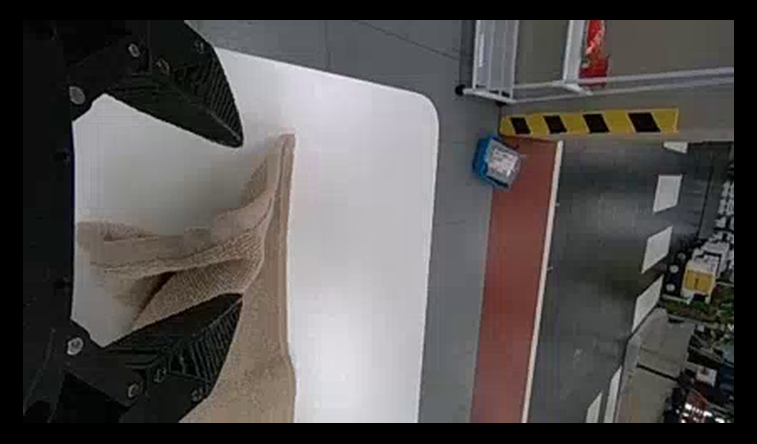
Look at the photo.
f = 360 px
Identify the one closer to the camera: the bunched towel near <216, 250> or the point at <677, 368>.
The bunched towel near <216, 250>.
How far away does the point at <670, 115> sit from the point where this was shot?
1.50 m.
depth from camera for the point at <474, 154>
1.94 m.
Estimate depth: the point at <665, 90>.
1.50 m.
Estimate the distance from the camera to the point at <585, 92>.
1.62 m.
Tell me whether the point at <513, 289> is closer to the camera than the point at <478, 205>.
No.
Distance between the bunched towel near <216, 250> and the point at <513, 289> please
2.51 m.
